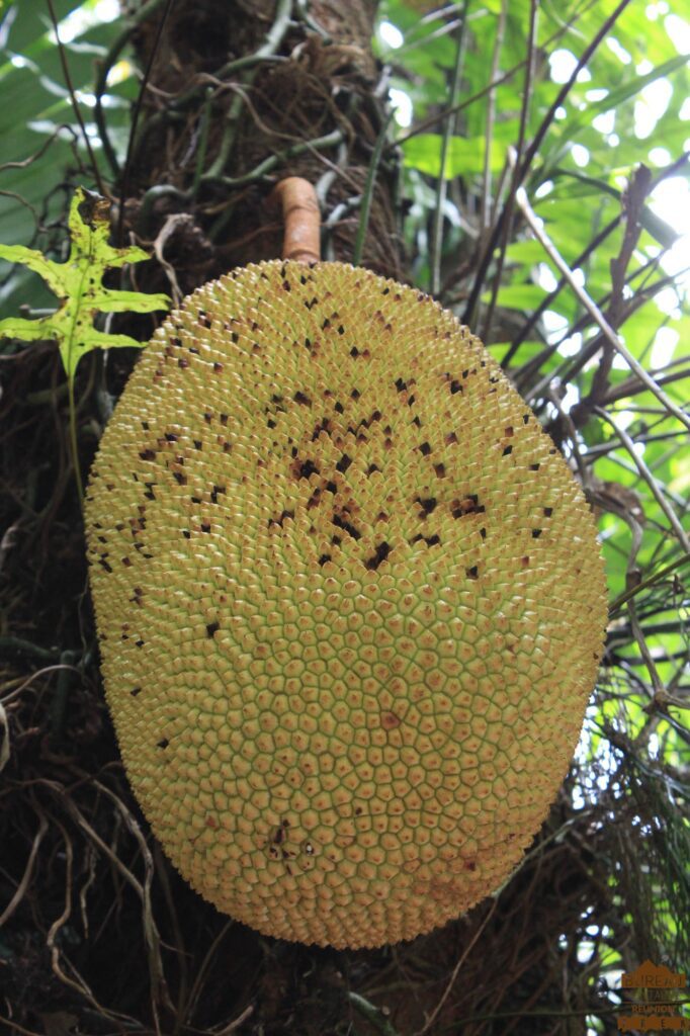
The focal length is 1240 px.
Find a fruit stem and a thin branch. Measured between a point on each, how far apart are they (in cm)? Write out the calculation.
Fruit stem: pixel (298, 219), depth ≈ 89.1 cm
Thin branch: pixel (369, 191), depth ≈ 92.3 cm
Offset in the image plane ≈ 5.8 cm
Depth offset = 92.3 − 89.1 = 3.2 cm
Distance = √(offset in the image plane² + depth offset²) = √(5.8² + 3.2²) = 6.6 cm
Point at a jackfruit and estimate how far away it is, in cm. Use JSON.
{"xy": [340, 603], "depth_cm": 64.2}
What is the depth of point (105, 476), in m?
0.759
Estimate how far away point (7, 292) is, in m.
0.997
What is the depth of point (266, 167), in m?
0.947
